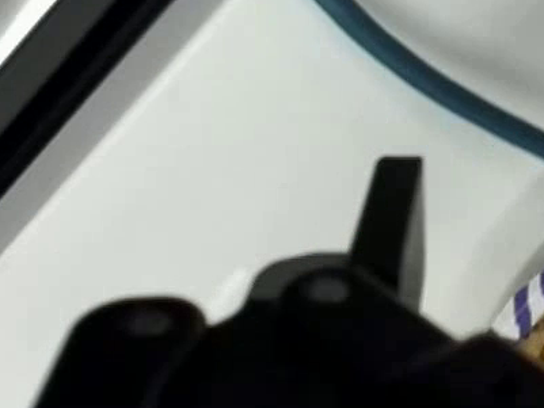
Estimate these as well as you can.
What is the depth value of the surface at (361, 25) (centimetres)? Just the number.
28.1
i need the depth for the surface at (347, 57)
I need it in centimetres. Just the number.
30.0
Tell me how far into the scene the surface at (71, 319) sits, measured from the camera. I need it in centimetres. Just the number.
34.3
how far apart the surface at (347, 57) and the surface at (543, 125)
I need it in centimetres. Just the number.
7.1
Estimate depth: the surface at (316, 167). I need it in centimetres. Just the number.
32.0
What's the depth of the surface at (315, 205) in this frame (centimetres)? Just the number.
32.8
